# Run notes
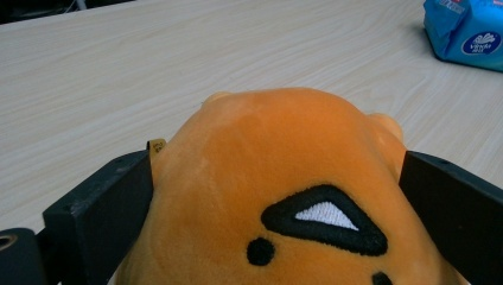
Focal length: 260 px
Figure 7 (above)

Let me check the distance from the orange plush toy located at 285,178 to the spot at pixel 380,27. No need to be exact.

42 centimeters

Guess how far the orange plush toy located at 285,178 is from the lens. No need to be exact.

About 7 centimeters from the camera.

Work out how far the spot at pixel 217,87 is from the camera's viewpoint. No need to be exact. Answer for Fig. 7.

I'd say 26 centimeters.

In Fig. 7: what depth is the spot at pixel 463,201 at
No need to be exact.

The camera is 7 centimeters from the spot at pixel 463,201.

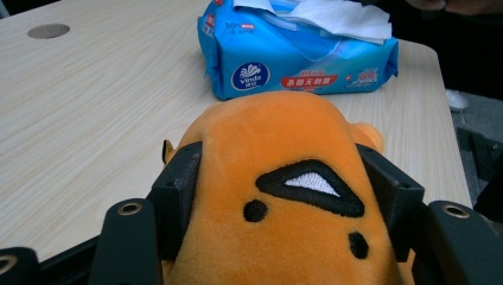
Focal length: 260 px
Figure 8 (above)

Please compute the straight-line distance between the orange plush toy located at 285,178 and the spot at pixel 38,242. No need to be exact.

roughly 17 centimeters

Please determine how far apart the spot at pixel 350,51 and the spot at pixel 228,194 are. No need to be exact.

It comes to 23 centimeters.

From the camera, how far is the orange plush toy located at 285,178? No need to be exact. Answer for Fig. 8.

8 centimeters from the camera.

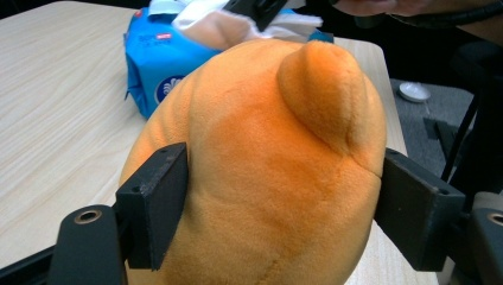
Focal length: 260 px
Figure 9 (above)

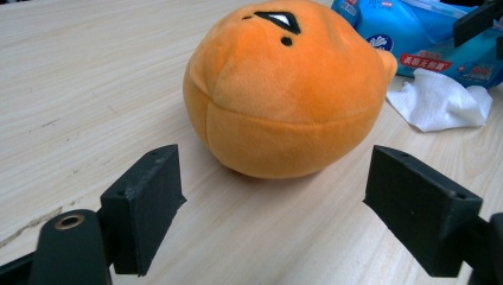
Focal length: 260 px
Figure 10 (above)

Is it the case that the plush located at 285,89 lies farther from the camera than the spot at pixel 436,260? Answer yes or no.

yes

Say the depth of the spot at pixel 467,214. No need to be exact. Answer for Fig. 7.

About 7 centimeters.

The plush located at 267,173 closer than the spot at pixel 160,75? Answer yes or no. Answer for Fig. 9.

yes

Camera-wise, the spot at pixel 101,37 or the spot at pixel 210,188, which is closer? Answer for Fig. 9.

The spot at pixel 210,188 is nearer the lens.

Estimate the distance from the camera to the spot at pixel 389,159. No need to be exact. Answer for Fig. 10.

Approximately 9 centimeters.

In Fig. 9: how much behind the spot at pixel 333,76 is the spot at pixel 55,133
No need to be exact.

Something like 17 centimeters.

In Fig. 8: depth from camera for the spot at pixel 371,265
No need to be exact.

The depth is 6 centimeters.

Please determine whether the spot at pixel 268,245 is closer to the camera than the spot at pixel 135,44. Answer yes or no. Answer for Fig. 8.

yes

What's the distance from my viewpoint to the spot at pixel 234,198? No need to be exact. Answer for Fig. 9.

7 centimeters from the camera.

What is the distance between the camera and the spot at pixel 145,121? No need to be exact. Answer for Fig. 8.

Roughly 24 centimeters from the viewpoint.

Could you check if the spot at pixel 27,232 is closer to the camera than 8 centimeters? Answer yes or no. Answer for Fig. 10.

no

